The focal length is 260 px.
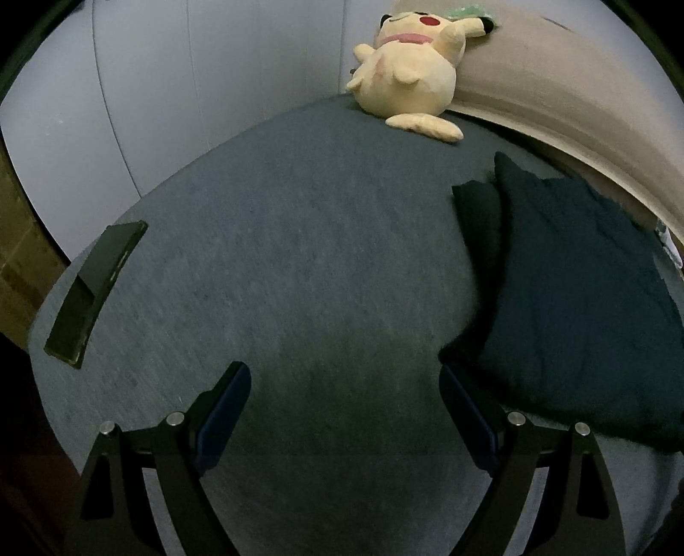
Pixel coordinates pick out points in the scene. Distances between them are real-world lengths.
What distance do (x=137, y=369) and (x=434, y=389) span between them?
0.169 metres

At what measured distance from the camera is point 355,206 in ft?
0.674

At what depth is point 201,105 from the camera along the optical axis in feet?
2.307

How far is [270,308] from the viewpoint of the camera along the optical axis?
5.78 inches

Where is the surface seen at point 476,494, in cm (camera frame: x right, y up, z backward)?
(6.9, -10.4, -9.2)

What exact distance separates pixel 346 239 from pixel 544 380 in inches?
6.29

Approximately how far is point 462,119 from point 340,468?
0.621 meters

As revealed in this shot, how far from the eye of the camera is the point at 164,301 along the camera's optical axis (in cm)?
14.2

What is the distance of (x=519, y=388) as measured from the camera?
0.114 m

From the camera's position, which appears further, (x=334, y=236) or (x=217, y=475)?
(x=334, y=236)

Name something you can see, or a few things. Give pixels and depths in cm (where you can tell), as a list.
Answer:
- yellow plush toy [411, 73]: 27.2 cm
- pale wall [180, 86]
- beige padded headboard [556, 99]
- dark flat phone [96, 295]

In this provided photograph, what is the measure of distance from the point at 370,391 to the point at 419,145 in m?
0.314

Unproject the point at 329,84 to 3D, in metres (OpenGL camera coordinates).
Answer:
(-0.084, 1.285, -1.248)

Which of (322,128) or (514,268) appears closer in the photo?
(514,268)

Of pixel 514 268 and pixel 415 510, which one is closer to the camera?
pixel 415 510

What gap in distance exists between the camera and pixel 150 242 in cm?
16.9

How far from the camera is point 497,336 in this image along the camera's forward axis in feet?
0.424

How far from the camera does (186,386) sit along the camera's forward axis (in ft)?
0.377
